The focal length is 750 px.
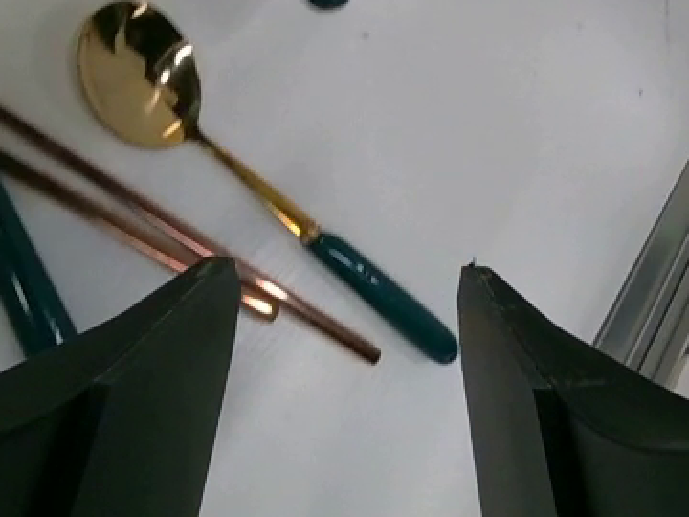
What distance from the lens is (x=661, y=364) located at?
15.95 inches

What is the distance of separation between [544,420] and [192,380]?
64mm

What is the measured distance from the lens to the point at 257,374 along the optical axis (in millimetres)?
258

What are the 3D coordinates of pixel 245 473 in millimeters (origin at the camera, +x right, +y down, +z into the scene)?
(-32, 71, 256)

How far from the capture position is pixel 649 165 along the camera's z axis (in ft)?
1.331

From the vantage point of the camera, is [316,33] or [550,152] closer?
[316,33]

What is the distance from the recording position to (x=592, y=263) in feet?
1.221

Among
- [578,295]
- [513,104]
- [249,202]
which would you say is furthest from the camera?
[578,295]

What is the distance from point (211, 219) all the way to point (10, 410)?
0.558 ft

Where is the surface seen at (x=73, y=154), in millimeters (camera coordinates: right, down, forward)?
(-78, -30, 217)

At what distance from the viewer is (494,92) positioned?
0.327m

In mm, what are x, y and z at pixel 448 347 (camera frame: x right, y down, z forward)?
(41, 35, 299)

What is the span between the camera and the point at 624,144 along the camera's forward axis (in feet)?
1.279

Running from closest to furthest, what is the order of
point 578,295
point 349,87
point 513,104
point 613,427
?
point 613,427
point 349,87
point 513,104
point 578,295

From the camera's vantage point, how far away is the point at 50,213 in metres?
0.215

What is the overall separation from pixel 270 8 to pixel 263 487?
16.3cm

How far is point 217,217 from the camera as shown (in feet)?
0.811

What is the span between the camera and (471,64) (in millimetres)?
318

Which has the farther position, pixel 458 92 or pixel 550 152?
pixel 550 152

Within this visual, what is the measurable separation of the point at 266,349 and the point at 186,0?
0.118 m

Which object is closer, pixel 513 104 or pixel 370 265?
pixel 370 265

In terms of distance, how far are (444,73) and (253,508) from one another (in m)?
0.183

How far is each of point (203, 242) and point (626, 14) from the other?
0.907 feet
